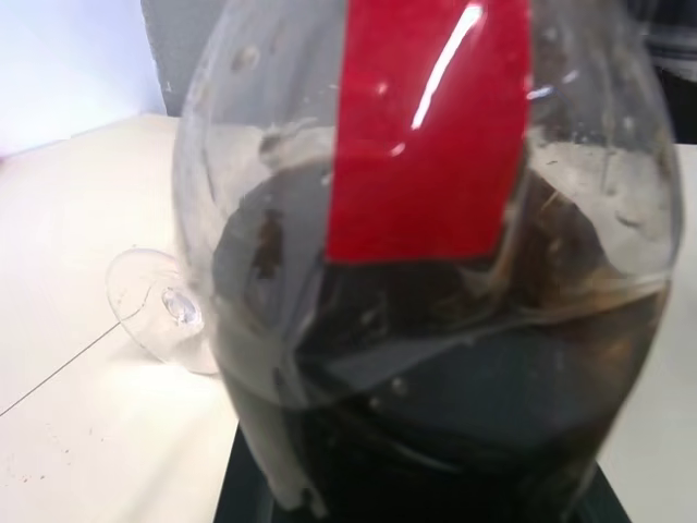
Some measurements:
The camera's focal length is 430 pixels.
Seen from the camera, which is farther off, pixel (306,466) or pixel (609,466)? Pixel (609,466) is the more distant one.
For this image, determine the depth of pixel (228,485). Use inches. Somewhere near 2.7 inches.
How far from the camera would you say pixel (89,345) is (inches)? Roughly 9.5 inches.
